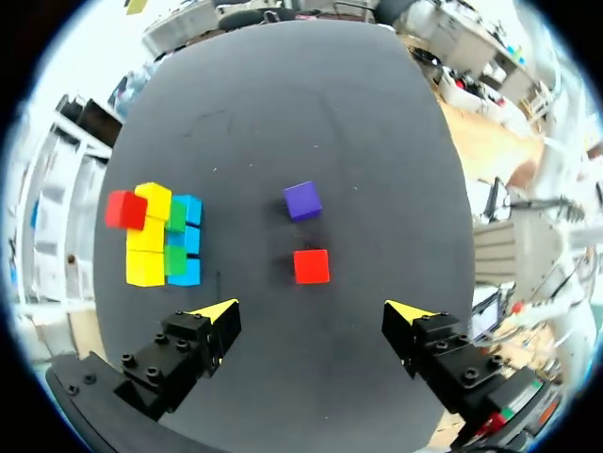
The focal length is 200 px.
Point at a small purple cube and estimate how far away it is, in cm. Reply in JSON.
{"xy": [301, 200], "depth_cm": 18.6}
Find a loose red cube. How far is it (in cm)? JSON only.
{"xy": [311, 267], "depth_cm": 17.6}
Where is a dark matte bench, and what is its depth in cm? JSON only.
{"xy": [330, 113], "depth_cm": 23.6}
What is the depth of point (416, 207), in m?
0.21
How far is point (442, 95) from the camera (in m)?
1.15
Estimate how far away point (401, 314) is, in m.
0.08
